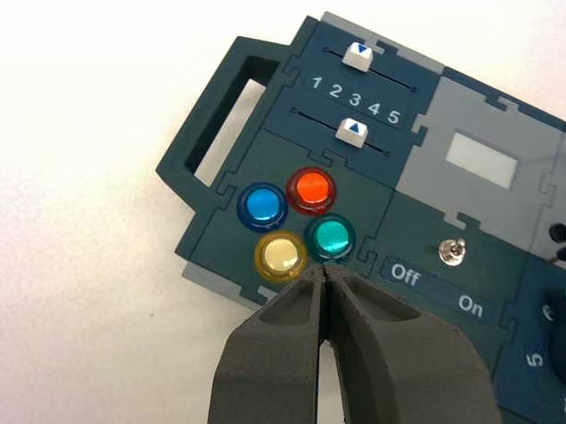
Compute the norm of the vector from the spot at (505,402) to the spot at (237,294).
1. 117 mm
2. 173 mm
2
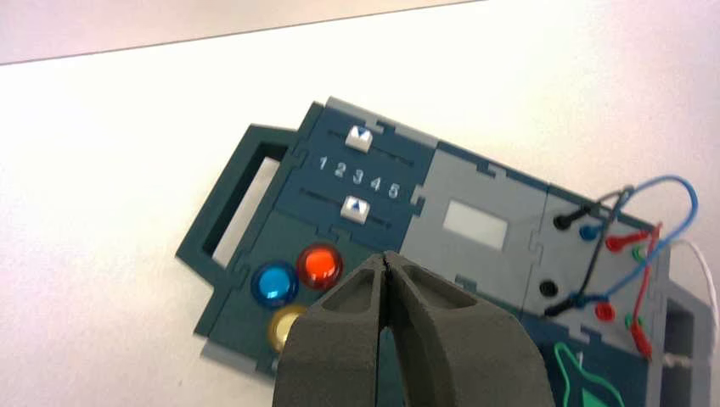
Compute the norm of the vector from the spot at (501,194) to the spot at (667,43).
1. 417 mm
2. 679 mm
1
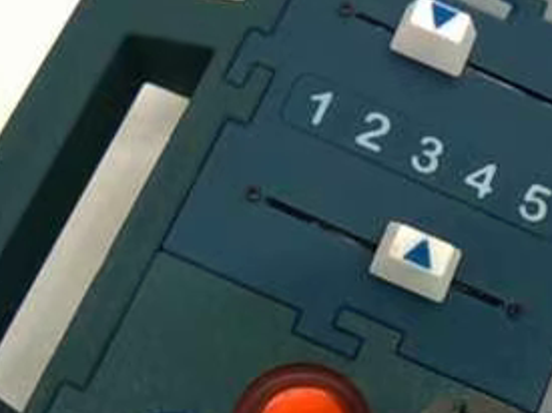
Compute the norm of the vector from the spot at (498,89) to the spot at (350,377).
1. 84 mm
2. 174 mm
1
